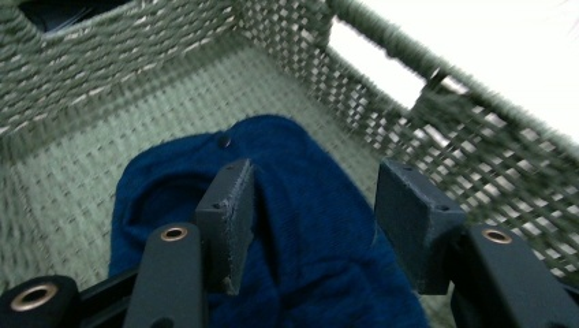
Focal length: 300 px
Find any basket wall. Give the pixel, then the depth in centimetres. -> (103, 67), 27.6 cm
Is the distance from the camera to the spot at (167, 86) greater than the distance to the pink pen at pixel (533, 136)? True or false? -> I don't see the pink pen anywhere in the frame.
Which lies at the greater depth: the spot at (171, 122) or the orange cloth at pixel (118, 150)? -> I don't see an orange cloth.
